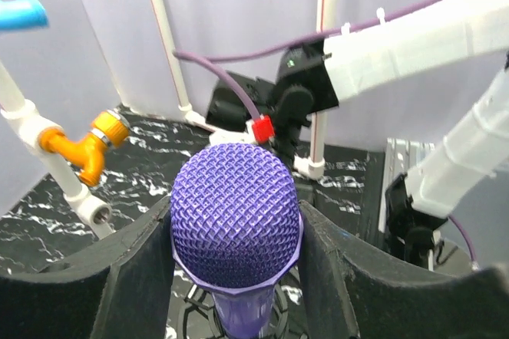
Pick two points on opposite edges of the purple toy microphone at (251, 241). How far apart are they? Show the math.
Physical span ≈ 4.6 cm
Endpoints: (172, 245), (300, 240)
Apparent span = √((300 − 172)² + (245 − 240)²) = 128 px
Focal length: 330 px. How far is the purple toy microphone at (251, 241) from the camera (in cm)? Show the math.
Distance from the camera = focal length × physical span ÷ apparent span = 330 × 4.6 ÷ 128 = 11.9 cm
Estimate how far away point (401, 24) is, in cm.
30.2
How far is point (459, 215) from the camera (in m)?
0.605
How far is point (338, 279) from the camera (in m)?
0.082
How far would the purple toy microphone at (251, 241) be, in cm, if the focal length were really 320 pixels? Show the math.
Distance from the camera = focal length × physical span ÷ apparent span = 320 × 4.6 ÷ 128 = 11.5 cm
